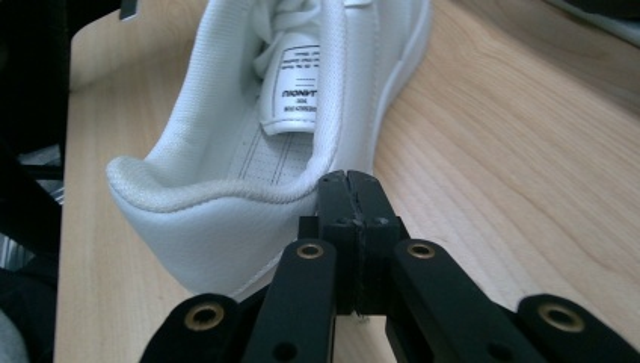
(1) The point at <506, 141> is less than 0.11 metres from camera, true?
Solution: Nope.
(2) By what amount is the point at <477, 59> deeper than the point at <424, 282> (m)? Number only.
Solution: 0.150
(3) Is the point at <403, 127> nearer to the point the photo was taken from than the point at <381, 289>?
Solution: Nope.
